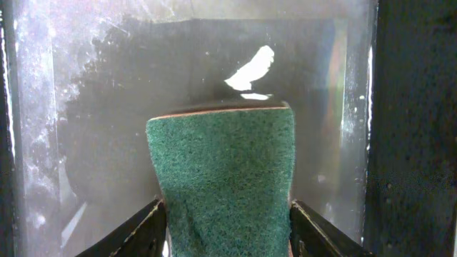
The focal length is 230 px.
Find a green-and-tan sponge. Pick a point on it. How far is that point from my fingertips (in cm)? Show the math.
Where the fingertips would meet: at (226, 212), depth ≈ 9.5 cm
Green-and-tan sponge: at (223, 150), depth ≈ 8.7 cm
Forward = object depth - fingertip depth = 8.7 - 9.5 = -0.8 cm
Right of the fingertips ≈ -0.1 cm
Down from the fingertips ≈ -2.6 cm
Distance = √(forward² + right² + down²) = √((-0.8)² + (-0.1)² + (-2.6)²) = 2.7 cm
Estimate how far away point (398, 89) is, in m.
0.097
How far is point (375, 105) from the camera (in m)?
0.110
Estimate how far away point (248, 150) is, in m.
0.087
